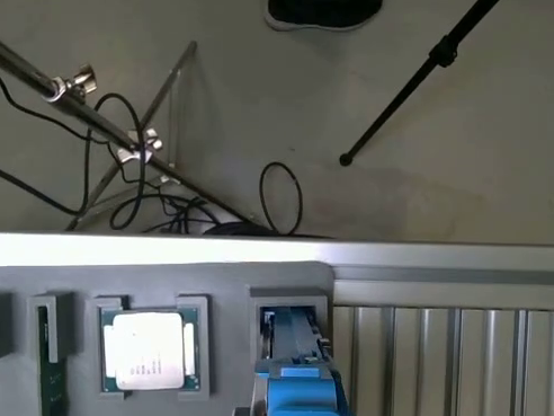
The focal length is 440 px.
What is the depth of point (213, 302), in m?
0.254
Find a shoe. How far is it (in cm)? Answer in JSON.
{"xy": [285, 16], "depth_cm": 108.7}
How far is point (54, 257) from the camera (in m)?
0.257
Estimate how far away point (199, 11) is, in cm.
108.8
